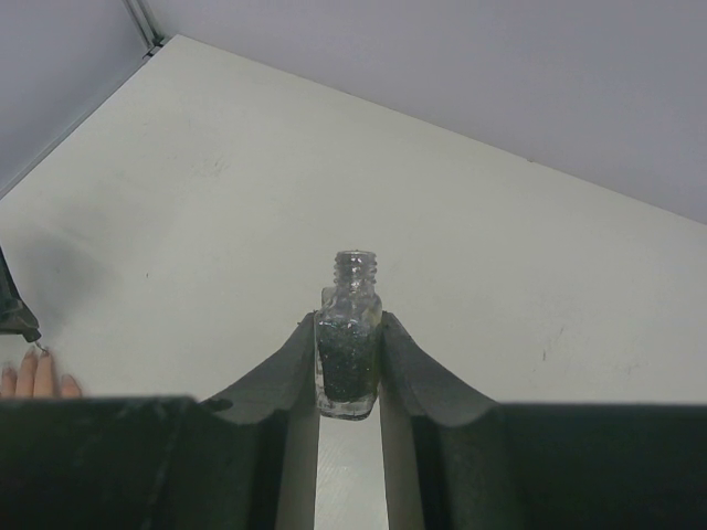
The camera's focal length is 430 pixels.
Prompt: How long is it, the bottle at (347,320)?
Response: 4.7 centimeters.

